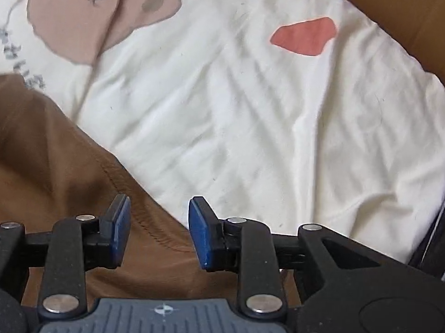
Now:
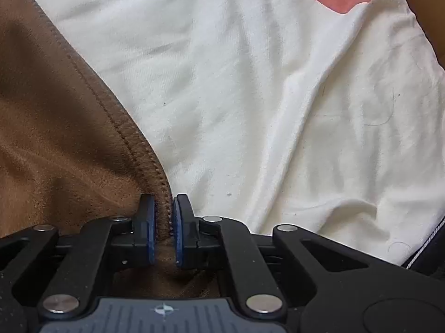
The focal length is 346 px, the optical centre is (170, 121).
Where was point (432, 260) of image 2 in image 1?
out of view
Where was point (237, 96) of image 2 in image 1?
[263, 153]
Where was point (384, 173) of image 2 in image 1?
[391, 163]
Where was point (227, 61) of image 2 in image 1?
[246, 130]
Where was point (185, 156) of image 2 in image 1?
[242, 210]
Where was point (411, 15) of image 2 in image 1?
[373, 24]
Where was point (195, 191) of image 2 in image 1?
hidden
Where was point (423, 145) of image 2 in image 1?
[416, 128]
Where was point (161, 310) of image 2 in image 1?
on the gripper
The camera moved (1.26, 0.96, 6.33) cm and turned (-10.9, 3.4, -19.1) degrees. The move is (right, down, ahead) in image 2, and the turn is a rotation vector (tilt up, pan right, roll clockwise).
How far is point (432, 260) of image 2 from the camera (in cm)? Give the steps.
Match in image 1: out of view, so can't triangulate
Depth ~ 15.8 cm
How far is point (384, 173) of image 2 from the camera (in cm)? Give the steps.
Match in image 1: (391, 163)
Lens distortion: too large to triangulate
Depth ~ 19.4 cm
